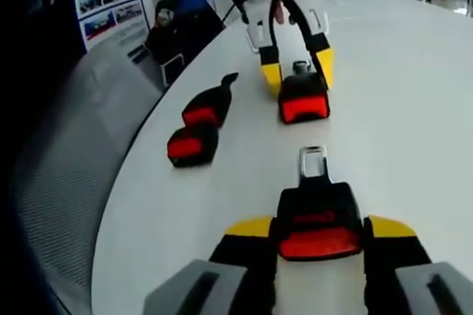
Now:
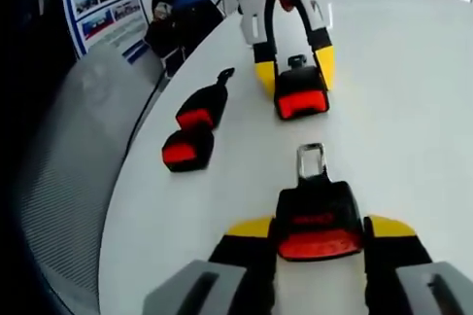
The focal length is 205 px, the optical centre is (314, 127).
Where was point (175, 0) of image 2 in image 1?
[178, 6]
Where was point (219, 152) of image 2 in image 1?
[221, 151]
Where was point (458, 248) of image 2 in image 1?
[459, 237]
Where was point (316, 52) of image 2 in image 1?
[317, 56]
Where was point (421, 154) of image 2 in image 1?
[418, 151]
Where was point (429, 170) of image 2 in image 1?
[427, 166]
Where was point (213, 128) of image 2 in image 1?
[217, 127]
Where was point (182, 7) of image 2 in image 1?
[184, 14]
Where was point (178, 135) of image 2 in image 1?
[183, 131]
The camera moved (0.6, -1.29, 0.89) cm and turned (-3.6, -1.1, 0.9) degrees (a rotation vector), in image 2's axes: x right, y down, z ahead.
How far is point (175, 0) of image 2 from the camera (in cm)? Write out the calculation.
Match in image 1: (178, 6)
Lens distortion: too large to triangulate
Depth ≈ 69.9 cm
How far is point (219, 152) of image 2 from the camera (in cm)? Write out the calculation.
Match in image 1: (221, 151)
Lens distortion: too large to triangulate
Depth ≈ 19.0 cm
